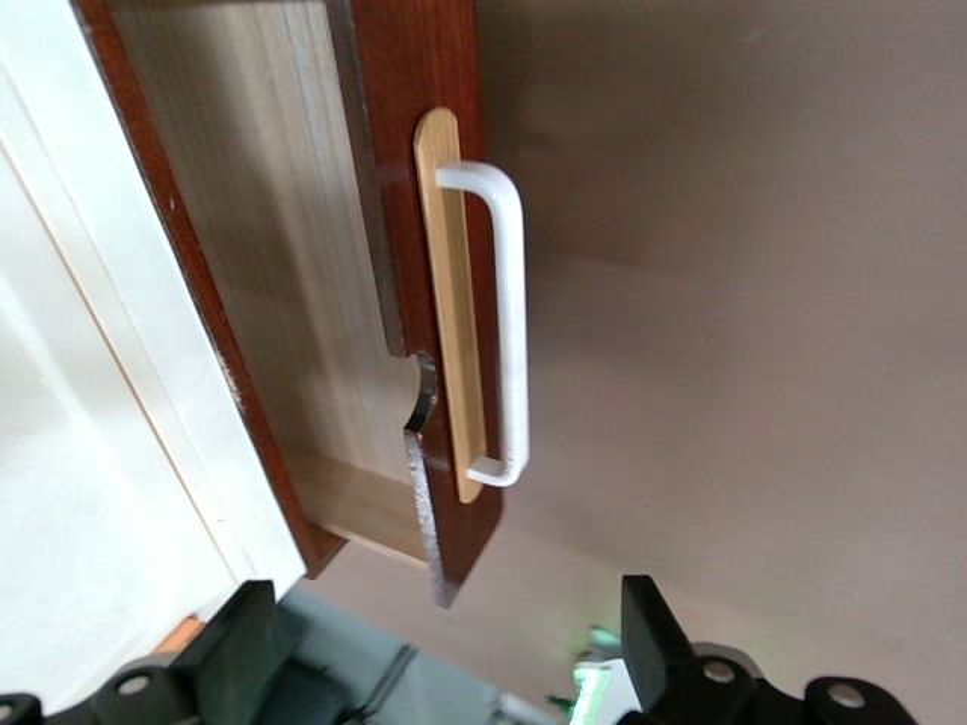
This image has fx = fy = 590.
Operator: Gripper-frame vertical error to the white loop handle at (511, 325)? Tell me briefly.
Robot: It's 0.055 meters up in the gripper's frame.
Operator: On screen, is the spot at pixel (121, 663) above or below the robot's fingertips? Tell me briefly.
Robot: In the frame, the spot at pixel (121, 663) is below the robot's fingertips.
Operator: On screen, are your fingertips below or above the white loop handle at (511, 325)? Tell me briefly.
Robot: The fingertips appear below the white loop handle at (511, 325) in the picture.
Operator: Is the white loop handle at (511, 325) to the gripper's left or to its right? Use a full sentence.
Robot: The white loop handle at (511, 325) lies to the gripper's right.
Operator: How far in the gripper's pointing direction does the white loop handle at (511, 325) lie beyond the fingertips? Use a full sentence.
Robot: Only counting the approach direction, the white loop handle at (511, 325) is forward of the fingertip plane by 0.113 meters.
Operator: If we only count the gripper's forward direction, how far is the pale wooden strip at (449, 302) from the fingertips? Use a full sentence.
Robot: Ignoring sideways offset, the pale wooden strip at (449, 302) is ahead of the fingertips along the approach axis by 0.109 meters.
